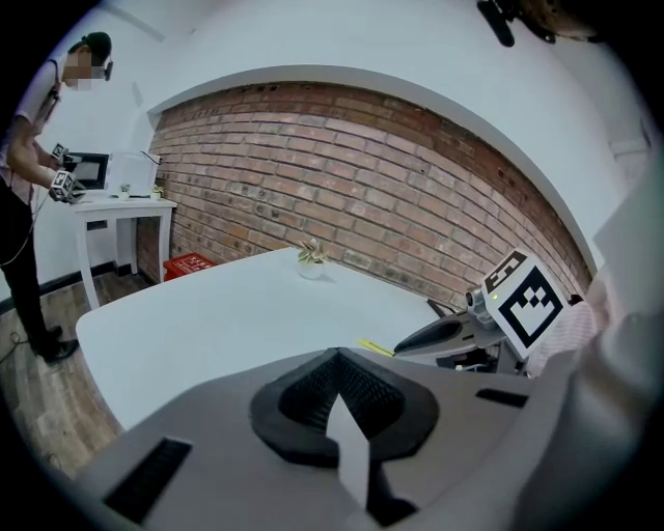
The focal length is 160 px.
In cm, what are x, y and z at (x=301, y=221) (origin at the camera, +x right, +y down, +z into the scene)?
(-12.5, -17.4, 57.8)

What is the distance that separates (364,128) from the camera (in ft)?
1.526

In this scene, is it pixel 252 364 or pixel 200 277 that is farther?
pixel 200 277

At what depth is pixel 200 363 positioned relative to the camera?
99 mm

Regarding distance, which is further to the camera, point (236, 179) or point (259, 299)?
point (236, 179)

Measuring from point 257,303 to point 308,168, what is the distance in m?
0.531

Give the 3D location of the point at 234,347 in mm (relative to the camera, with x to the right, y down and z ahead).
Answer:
(-100, 82, 132)

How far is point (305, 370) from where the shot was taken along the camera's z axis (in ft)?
0.256

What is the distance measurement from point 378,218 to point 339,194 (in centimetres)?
16.4

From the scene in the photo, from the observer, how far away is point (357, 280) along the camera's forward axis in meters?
0.483

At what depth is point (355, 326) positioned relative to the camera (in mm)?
246

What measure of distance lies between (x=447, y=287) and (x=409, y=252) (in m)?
0.226

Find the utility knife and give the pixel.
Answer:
[376,348]

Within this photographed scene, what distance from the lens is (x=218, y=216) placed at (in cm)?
62.7

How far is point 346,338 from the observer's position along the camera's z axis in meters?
0.209

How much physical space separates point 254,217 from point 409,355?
68.7 centimetres

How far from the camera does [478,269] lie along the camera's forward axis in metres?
0.510

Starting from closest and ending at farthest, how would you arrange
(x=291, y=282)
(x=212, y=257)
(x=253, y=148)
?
(x=291, y=282) → (x=253, y=148) → (x=212, y=257)
